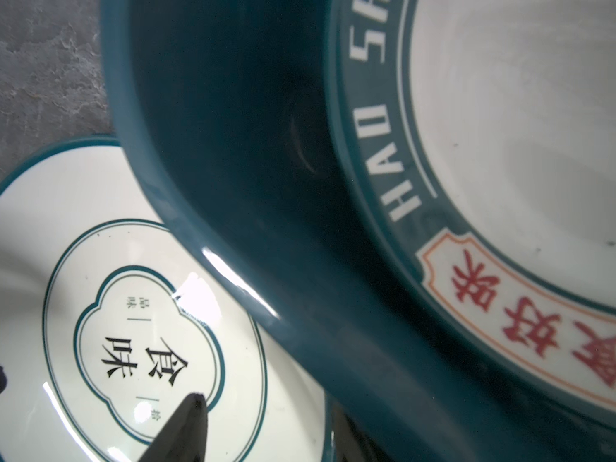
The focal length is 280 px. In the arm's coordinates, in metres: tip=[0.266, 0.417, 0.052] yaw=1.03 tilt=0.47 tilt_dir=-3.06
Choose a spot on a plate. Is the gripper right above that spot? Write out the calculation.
Plate: pixel (109, 328)
Going straight down, the gripper lands at: (283, 362)
Offset right in the picture ≈ -0.094 m
Offset up in the picture ≈ 0.005 m
Picture right, in the arm's axes = (cos(yaw), sin(yaw)) = (cos(1.03), sin(1.03)) = (0.515, 0.857)
Picture up, in the arm's axes = (-sin(yaw), cos(yaw)) = (-0.857, 0.515)
Move = offset right × picture right + offset up × picture up = -0.094 × (0.515, 0.857) + 0.005 × (-0.857, 0.515) = (-0.053, -0.078) m
New position = tip + move = (0.266, 0.417) + (-0.053, -0.078) = (0.213, 0.339) m
Distance to move = √((-0.053)² + (-0.078)²) = 0.094 m
Lined up (within 0.02 m)? 0.094 ≥ 0.02, so no
